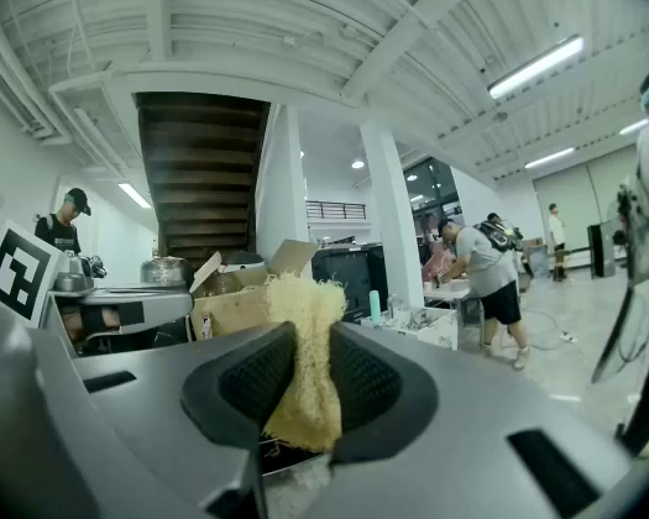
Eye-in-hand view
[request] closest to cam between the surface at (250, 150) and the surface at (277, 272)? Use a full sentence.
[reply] Out of the surface at (250, 150) and the surface at (277, 272), closest to the camera is the surface at (277, 272).
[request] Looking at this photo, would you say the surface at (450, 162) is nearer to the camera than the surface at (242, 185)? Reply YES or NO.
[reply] NO.
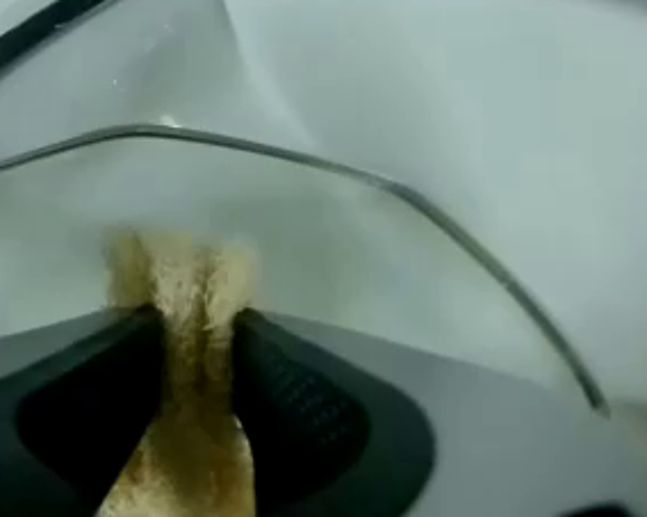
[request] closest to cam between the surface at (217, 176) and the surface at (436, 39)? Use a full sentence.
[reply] Out of the surface at (217, 176) and the surface at (436, 39), closest to the camera is the surface at (436, 39).
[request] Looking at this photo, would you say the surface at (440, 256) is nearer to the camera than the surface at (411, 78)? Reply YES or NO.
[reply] NO.
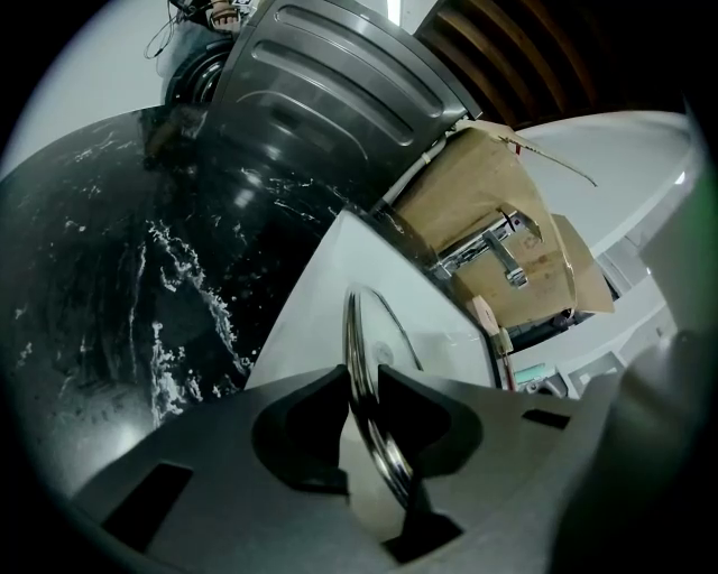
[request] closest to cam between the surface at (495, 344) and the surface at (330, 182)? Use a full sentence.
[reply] Out of the surface at (495, 344) and the surface at (330, 182), closest to the camera is the surface at (330, 182).
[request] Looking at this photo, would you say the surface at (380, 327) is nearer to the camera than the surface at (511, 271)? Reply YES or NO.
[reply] NO.
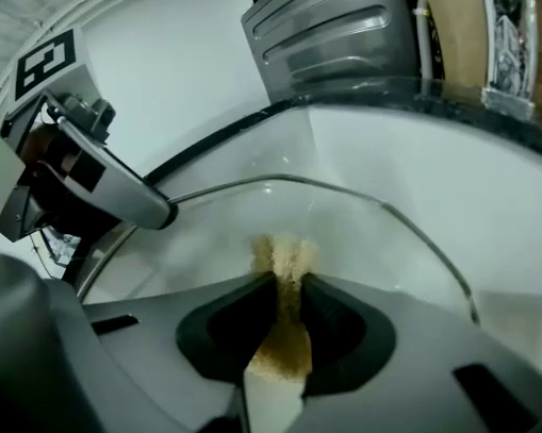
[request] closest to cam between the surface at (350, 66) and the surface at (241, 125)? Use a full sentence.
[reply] Out of the surface at (350, 66) and the surface at (241, 125), closest to the camera is the surface at (241, 125).
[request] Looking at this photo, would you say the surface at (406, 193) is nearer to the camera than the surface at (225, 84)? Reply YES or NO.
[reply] YES.
